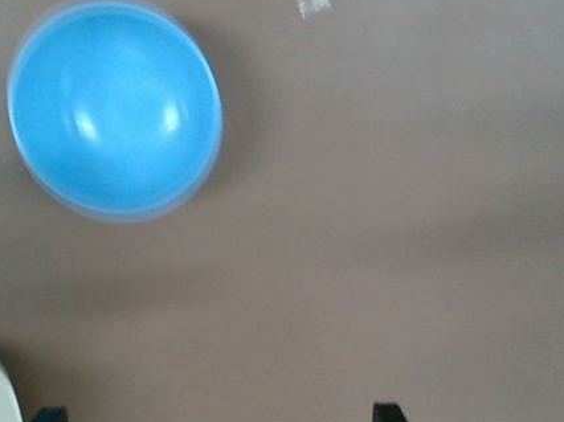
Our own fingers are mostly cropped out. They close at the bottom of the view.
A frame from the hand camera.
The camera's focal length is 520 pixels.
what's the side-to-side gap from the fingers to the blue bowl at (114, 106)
9.3 cm left.
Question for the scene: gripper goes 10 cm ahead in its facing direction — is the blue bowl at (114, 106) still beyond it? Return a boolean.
True
